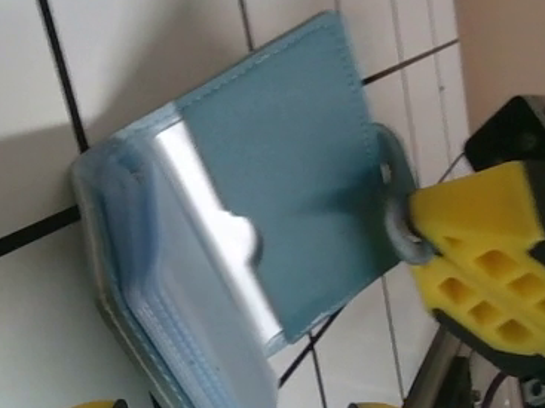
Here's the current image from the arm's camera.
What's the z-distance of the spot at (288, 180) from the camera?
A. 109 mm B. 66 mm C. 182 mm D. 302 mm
C.
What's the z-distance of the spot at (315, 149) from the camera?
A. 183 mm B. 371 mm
A.
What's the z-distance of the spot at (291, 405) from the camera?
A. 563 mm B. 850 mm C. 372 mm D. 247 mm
D.
